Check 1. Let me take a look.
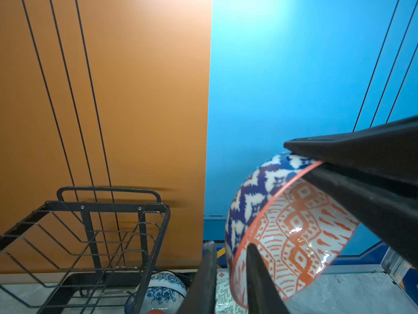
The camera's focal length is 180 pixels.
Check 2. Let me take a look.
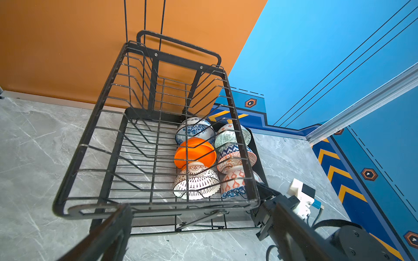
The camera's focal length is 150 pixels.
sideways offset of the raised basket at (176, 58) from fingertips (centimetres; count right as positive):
-5.1
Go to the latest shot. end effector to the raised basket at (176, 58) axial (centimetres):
26.8
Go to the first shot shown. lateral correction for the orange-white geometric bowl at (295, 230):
right
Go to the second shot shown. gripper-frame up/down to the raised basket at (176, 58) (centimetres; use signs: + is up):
7.3
